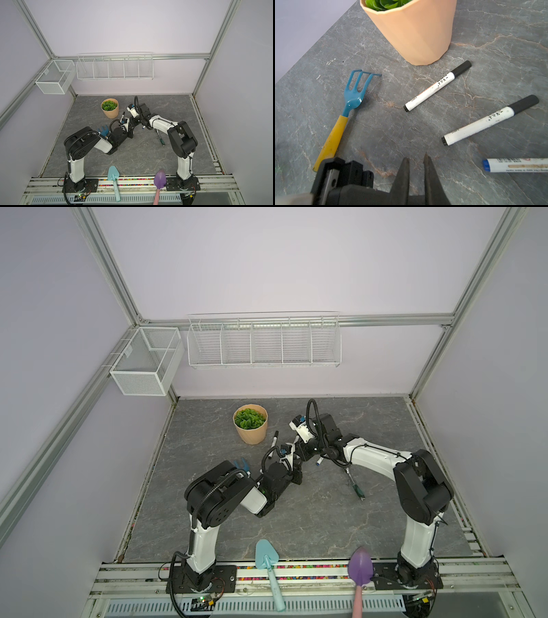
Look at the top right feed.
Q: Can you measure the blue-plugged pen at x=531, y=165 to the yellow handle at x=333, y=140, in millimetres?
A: 308
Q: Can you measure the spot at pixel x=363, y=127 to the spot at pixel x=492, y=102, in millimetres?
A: 237
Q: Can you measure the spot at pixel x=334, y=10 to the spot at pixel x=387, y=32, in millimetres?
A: 432
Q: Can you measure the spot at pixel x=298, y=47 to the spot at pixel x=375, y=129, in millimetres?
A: 466
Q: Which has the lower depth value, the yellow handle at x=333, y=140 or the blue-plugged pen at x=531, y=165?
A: blue-plugged pen
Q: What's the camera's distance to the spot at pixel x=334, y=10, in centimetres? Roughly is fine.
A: 43
